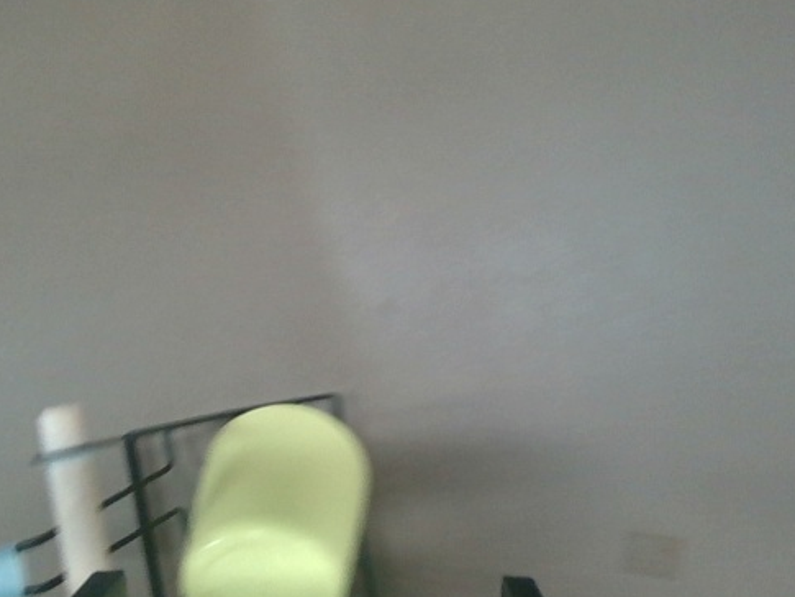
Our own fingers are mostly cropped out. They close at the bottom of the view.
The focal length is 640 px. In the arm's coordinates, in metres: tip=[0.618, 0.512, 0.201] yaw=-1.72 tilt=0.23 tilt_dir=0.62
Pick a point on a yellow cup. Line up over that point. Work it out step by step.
Yellow cup: at (274, 527)
Where the gripper would land: (338, 562)
Error right in the image ≈ -0.019 m
Error up in the image ≈ 0.011 m
Image right, in the arm's axes = (cos(yaw), sin(yaw)) = (cos(-1.72), sin(-1.72)) = (-0.149, -0.989)
Image up, in the arm's axes = (-sin(yaw), cos(yaw)) = (0.989, -0.149)
Move = error right · image right + error up · image up = -0.019 · (-0.149, -0.989) + 0.011 · (0.989, -0.149) = (0.014, 0.017) m
New position = tip + move = (0.618, 0.512) + (0.014, 0.017) = (0.632, 0.529) m
Length of the move = √(0.014² + 0.017²) = 0.022 m
Lined up before the move (within 0.02 m)? 0.022 ≥ 0.02, so no
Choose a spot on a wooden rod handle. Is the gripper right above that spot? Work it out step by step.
Wooden rod handle: at (81, 520)
Where the gripper would land: (338, 562)
Error right in the image ≈ -0.085 m
Error up in the image ≈ 0.011 m
Image right, in the arm's axes = (cos(yaw), sin(yaw)) = (cos(-1.72), sin(-1.72)) = (-0.149, -0.989)
Image up, in the arm's axes = (-sin(yaw), cos(yaw)) = (0.989, -0.149)
Move = error right · image right + error up · image up = -0.085 · (-0.149, -0.989) + 0.011 · (0.989, -0.149) = (0.024, 0.082) m
New position = tip + move = (0.618, 0.512) + (0.024, 0.082) = (0.642, 0.594) m
Length of the move = √(0.024² + 0.082²) = 0.085 m
Lined up (within 0.02 m)? 0.085 ≥ 0.02, so no
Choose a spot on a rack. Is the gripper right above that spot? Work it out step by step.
Rack: at (135, 483)
Where the gripper would land: (338, 562)
Error right in the image ≈ -0.153 m
Error up in the image ≈ -0.003 m
Image right, in the arm's axes = (cos(yaw), sin(yaw)) = (cos(-1.72), sin(-1.72)) = (-0.149, -0.989)
Image up, in the arm's axes = (-sin(yaw), cos(yaw)) = (0.989, -0.149)
Move = error right · image right + error up · image up = -0.153 · (-0.149, -0.989) + (-0.003) · (0.989, -0.149) = (0.020, 0.152) m
New position = tip + move = (0.618, 0.512) + (0.020, 0.152) = (0.638, 0.664) m
Length of the move = √(0.020² + 0.152²) = 0.153 m
Lined up (within 0.02 m)? 0.153 ≥ 0.02, so no
